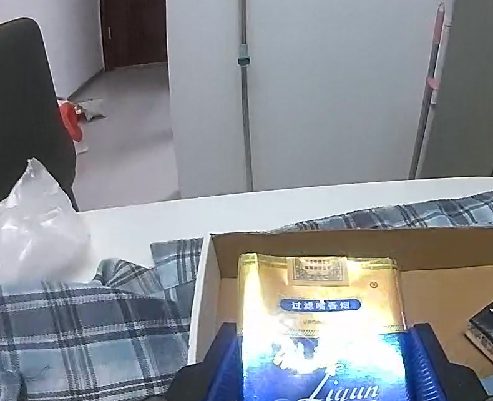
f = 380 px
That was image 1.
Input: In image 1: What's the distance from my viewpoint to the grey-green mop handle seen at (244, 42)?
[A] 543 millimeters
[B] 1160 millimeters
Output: B
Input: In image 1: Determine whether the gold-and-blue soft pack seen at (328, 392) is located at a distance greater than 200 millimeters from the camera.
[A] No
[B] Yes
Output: A
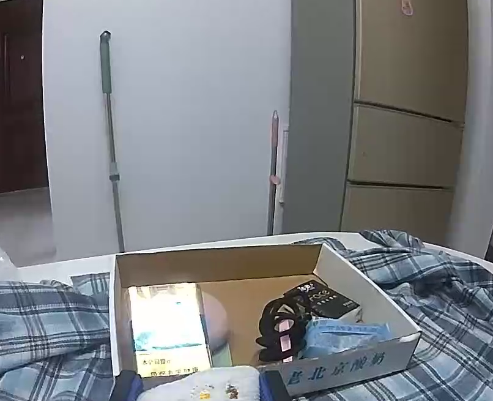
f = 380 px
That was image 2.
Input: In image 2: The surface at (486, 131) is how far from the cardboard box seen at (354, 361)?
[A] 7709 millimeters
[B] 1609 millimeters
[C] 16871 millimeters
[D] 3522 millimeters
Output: B
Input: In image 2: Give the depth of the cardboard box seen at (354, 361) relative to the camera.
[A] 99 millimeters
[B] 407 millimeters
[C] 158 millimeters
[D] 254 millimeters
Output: D
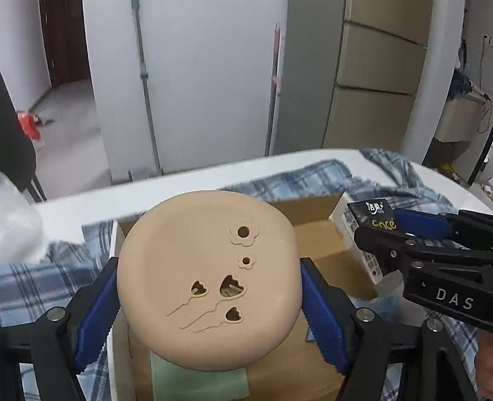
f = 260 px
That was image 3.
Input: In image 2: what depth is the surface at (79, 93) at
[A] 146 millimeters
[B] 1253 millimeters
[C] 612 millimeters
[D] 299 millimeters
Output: B
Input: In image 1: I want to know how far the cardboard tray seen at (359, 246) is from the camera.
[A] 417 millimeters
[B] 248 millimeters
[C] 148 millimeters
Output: B
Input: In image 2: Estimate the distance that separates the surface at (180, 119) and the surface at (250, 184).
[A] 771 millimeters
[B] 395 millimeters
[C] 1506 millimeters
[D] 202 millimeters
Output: B
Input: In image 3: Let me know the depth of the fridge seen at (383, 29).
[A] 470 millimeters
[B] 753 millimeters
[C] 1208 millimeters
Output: B
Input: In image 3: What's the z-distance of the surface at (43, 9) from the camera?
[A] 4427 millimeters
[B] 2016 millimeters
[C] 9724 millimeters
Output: B
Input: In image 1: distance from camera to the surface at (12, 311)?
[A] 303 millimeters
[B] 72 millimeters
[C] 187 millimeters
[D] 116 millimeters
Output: C
